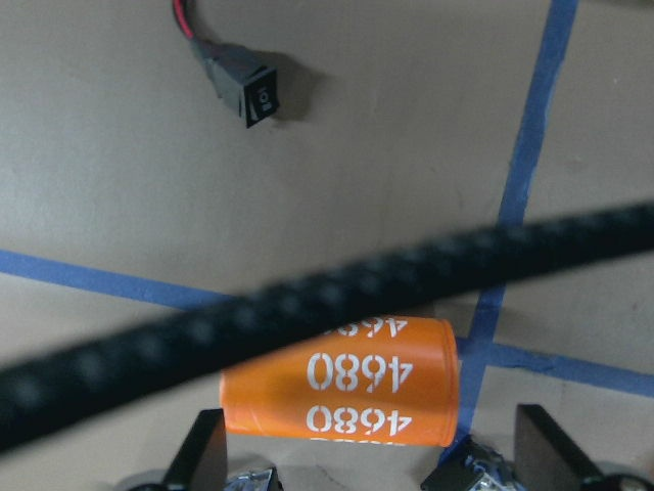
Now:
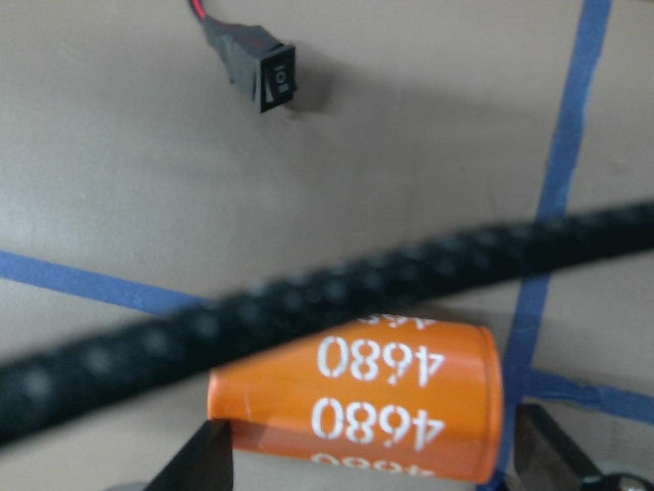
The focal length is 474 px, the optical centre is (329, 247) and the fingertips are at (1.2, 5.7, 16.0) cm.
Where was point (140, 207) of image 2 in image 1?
[142, 211]
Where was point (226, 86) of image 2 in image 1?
[214, 100]
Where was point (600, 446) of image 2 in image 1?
[551, 405]
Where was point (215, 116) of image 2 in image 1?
[206, 128]
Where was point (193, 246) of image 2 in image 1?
[194, 245]
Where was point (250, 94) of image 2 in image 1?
[237, 111]
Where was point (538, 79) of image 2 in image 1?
[504, 83]
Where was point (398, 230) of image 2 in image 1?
[376, 228]
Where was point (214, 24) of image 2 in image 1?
[200, 46]
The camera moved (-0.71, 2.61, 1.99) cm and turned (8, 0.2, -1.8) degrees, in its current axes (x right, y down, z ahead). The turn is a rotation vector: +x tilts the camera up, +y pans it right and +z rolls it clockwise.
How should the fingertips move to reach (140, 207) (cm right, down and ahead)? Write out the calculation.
Same point in image 1: (142, 211)
Lens distortion: small
Corrected for the turn = (142, 211) rotated by (-8, -0.2, 1.8) degrees = (141, 271)
Shift in y = 271 - 207 = 64 px
Pixels from centre = 271 - 247 = 24 px
Depth = (focal length · move down - pixels from centre · move ahead) / shift = (474 · 2.61 - 24 · 1.99) / 64 = (1237.14 - 47.76) / 64 = 1189.38 / 64 = 18.6 cm
Right of the camera = (x - centre x) · depth / focal length = (140 - 329) · 18.6 / 474 = -7.4 cm
Down from the camera = (y - centre y) · depth / focal length = (207 - 247) · 18.6 / 474 = -1.6 cm
Offset = (right, down, depth) - fingertips = (-7.4, -1.6, 18.6) - (1.2, 5.7, 16.0) = (-8.6, -7.3, 2.6) cm
Is that point where the fingertips would close? no
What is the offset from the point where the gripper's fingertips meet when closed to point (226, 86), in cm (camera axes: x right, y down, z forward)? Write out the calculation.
Same point in image 1: (214, 100)
Lens distortion: small
Corrected for the turn = (214, 100) rotated by (-8, -0.2, 1.8) degrees = (220, 166)
Shift in y = 166 - 86 = 80 px
Pixels from centre = 166 - 247 = -81 px
Depth = (focal length · move down - pixels from centre · move ahead) / shift = (474 · 2.61 - (-81) · 1.99) / 80 = (1237.14 - (-161.19)) / 80 = 1398.33 / 80 = 17.5 cm
Right of the camera = (x - centre x) · depth / focal length = (226 - 329) · 17.5 / 474 = -3.8 cm
Down from the camera = (y - centre y) · depth / focal length = (86 - 247) · 17.5 / 474 = -5.9 cm
Offset = (right, down, depth) - fingertips = (-3.8, -5.9, 17.5) - (1.2, 5.7, 16.0) = (-5.0, -11.6, 1.5) cm
Is that point where the fingertips would close? no
